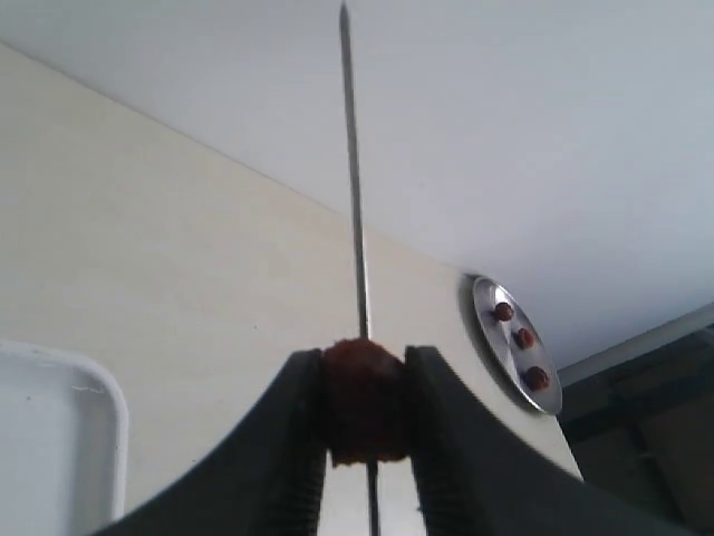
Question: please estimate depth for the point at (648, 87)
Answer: roughly 53.8 cm

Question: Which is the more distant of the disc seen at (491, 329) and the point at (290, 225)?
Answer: the disc seen at (491, 329)

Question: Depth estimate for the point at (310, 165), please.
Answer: roughly 52.0 cm

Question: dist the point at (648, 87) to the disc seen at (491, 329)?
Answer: roughly 35.8 cm

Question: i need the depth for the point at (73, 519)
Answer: roughly 23.7 cm

